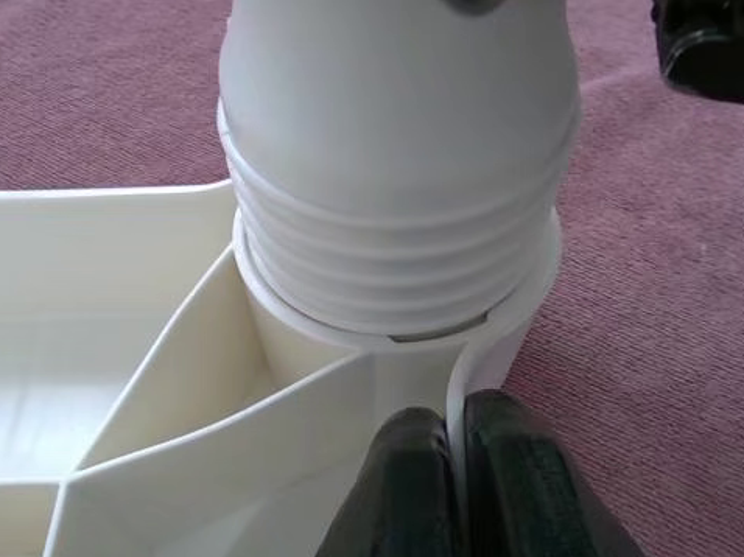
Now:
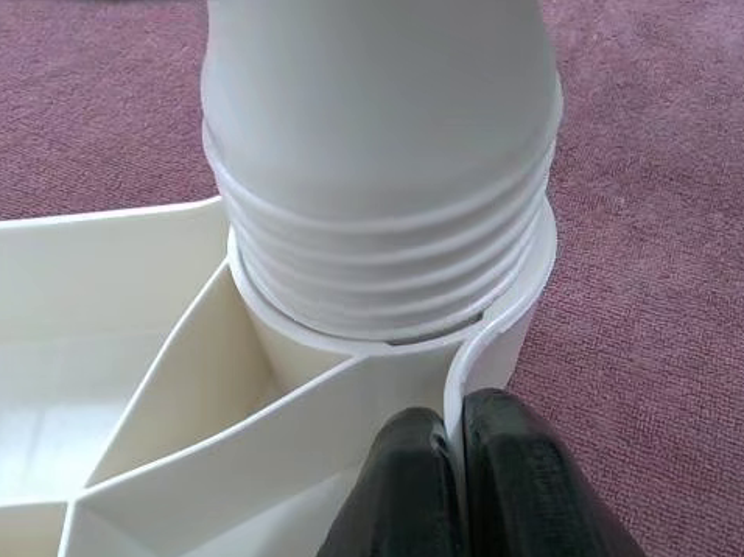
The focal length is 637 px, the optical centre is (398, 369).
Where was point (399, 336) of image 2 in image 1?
moved
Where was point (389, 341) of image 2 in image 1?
moved
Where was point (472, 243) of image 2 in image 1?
moved
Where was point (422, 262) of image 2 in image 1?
moved
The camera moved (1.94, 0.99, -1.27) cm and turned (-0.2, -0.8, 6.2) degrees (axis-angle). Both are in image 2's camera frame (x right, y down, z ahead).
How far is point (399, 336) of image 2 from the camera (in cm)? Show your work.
In image 1: it moved, so can't triangulate
Estimated depth ≈ 10.4 cm
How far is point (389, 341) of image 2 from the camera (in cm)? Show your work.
In image 1: it moved, so can't triangulate
Estimated depth ≈ 10.6 cm
